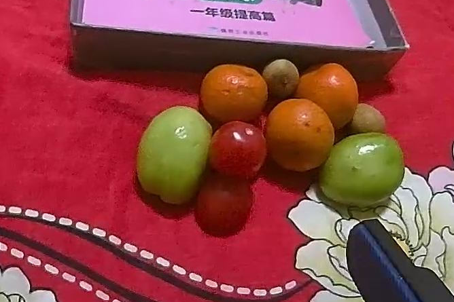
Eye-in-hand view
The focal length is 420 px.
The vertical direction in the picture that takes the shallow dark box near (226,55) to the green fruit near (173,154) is down.
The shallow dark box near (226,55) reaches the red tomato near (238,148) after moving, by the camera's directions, 0.0 centimeters right, 5.1 centimeters down and 4.6 centimeters back.
